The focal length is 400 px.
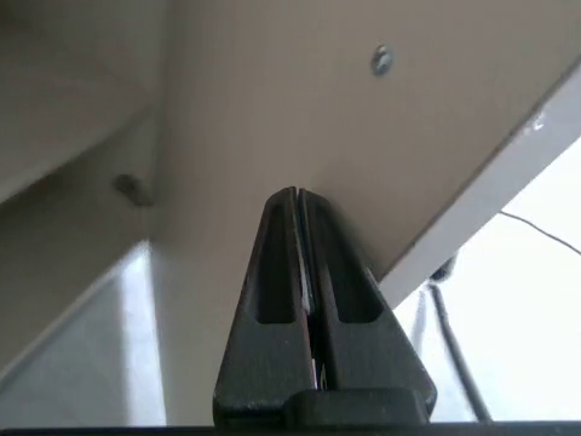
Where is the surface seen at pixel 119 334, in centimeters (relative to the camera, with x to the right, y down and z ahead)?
(-29.1, 19.7, 65.0)

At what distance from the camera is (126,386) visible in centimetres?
61.1

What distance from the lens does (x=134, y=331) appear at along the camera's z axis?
66.1cm

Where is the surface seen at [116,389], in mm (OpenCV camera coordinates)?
(-274, 270, 603)

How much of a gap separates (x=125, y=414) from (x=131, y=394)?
0.030 meters

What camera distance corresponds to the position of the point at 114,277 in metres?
0.696

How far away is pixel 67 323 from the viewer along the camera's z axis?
0.624m

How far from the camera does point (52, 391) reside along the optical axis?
563 mm

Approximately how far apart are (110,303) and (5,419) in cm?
21.8

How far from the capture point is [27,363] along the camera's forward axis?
56.8 cm

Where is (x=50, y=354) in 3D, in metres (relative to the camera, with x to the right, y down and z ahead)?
(-0.375, 0.212, 0.589)

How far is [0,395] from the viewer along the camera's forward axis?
534mm

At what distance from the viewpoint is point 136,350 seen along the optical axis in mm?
644

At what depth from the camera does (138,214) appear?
63.4 centimetres
